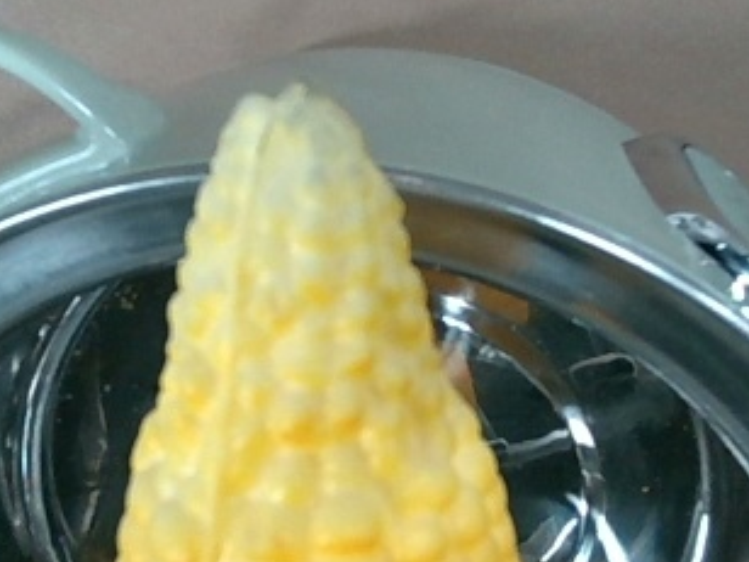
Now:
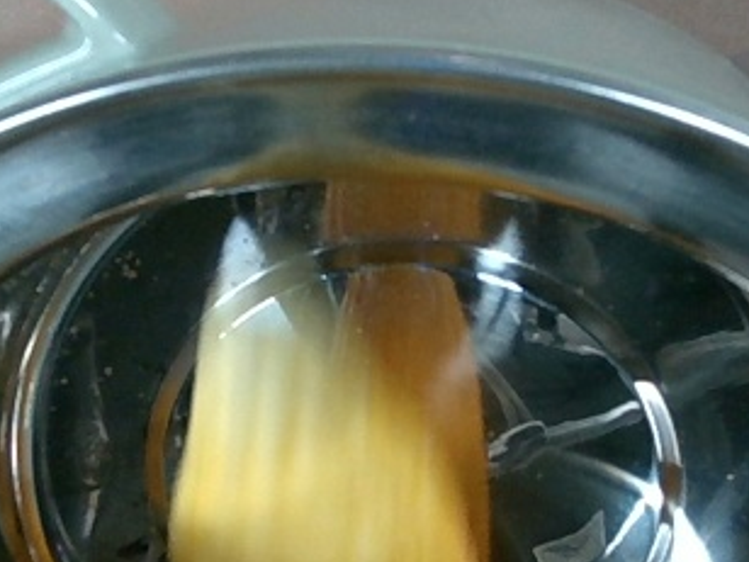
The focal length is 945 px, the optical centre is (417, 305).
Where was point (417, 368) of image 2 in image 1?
hidden
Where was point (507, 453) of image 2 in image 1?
hidden
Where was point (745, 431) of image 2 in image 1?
[642, 451]
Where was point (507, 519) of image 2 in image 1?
hidden
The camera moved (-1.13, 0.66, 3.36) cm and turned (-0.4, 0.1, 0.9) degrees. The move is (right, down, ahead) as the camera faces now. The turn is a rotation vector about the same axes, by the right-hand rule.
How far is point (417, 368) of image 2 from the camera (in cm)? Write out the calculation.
Same point in image 1: hidden, so can't triangulate
Estimated depth ≈ 15.4 cm
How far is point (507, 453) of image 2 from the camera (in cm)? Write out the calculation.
Same point in image 1: hidden, so can't triangulate
Estimated depth ≈ 18.7 cm
